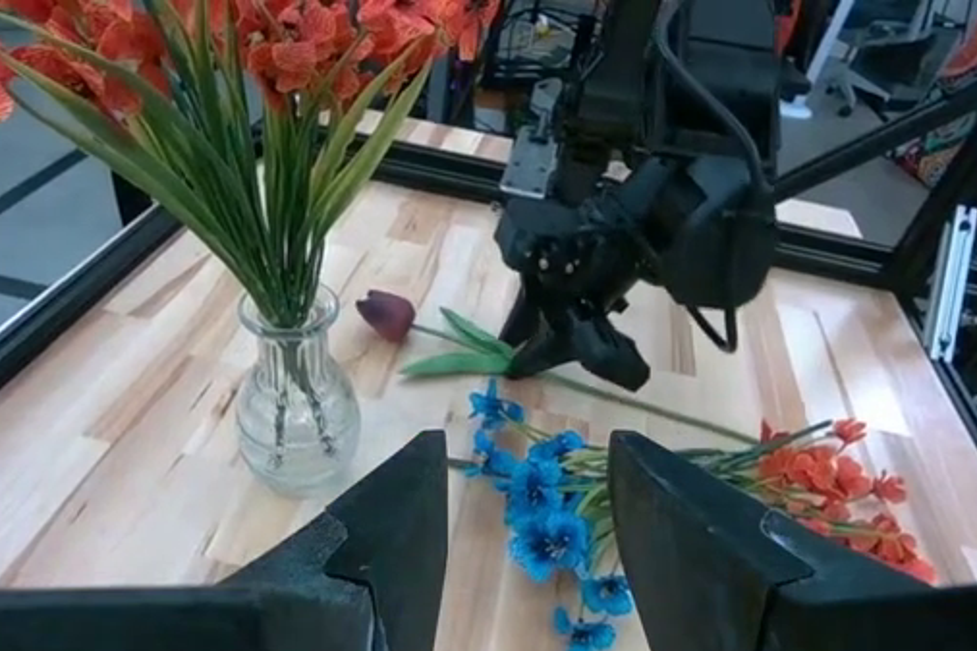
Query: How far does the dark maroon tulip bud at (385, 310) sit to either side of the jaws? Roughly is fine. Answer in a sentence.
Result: Centering the tool tip on the dark maroon tulip bud at (385, 310) calls for a sideways translation of 8 centimetres to the left.
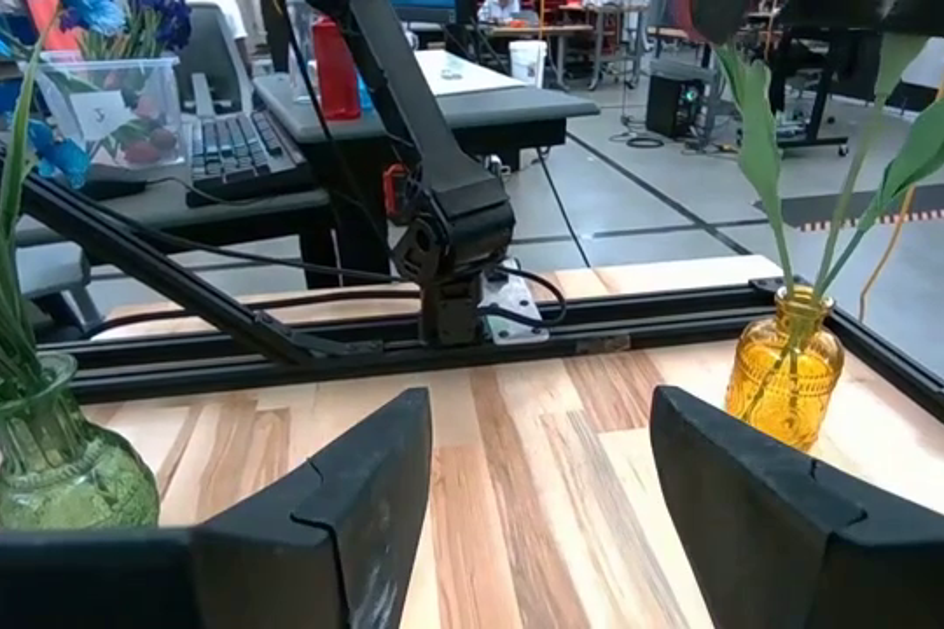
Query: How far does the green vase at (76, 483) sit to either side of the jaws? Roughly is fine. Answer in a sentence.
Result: Centering the tool tip on the green vase at (76, 483) calls for a sideways translation of 23 centimetres to the left.
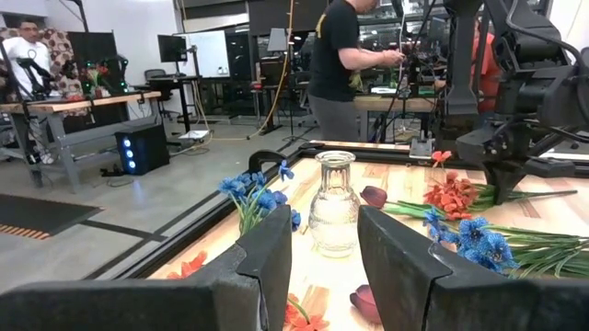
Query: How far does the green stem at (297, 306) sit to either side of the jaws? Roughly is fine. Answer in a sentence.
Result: Centering the tool tip on the green stem at (297, 306) calls for a sideways translation of 1 centimetre to the left.
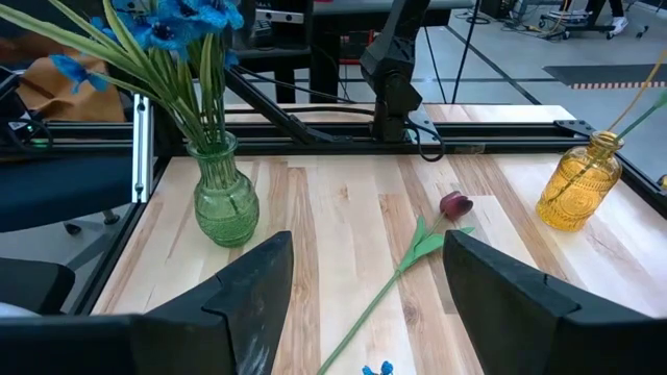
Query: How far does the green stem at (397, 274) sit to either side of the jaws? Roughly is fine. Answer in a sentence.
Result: Centering the tool tip on the green stem at (397, 274) calls for a sideways translation of 6 centimetres to the right.
